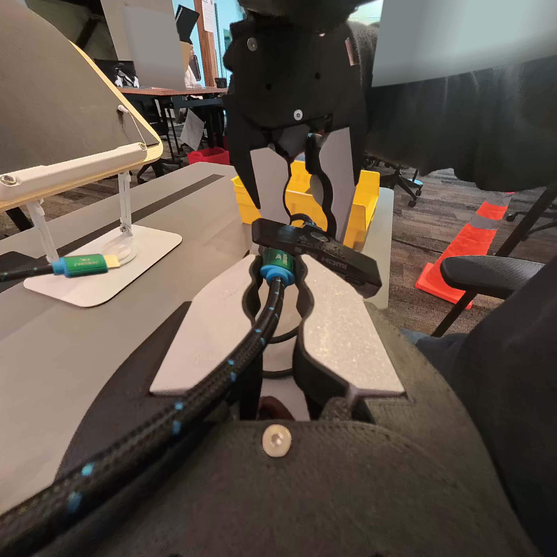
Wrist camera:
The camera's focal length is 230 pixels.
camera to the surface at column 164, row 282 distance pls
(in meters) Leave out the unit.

0.398

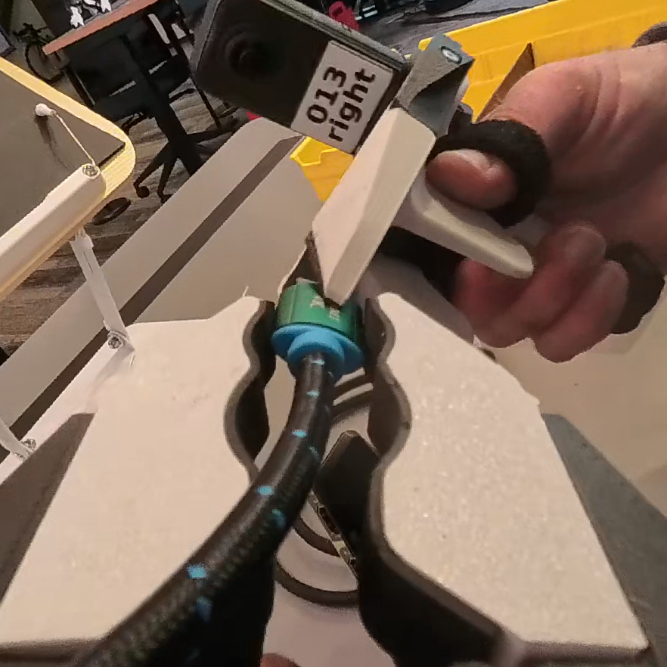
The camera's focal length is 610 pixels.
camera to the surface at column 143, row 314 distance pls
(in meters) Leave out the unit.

0.671

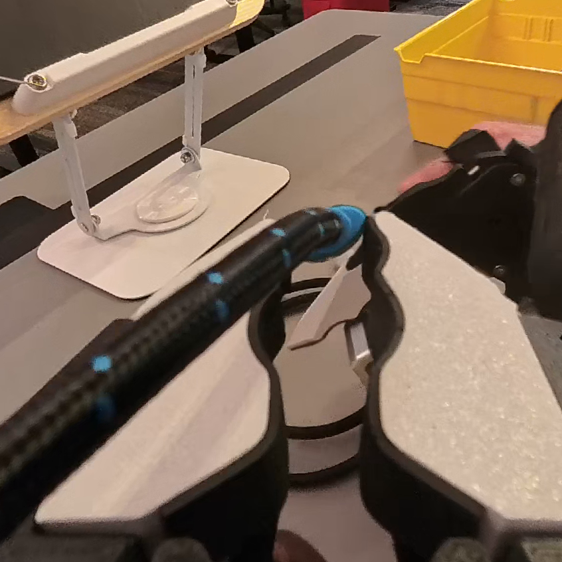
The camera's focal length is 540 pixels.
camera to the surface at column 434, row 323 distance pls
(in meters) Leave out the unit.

0.090

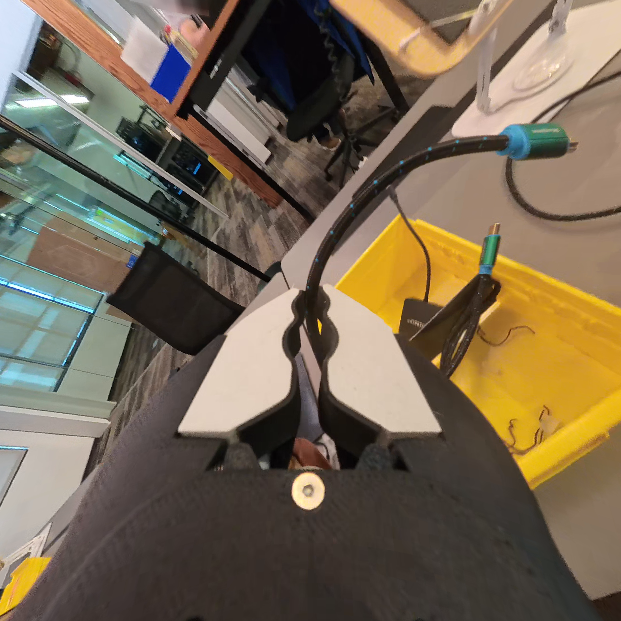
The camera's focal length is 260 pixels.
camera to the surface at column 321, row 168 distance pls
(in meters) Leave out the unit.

2.488

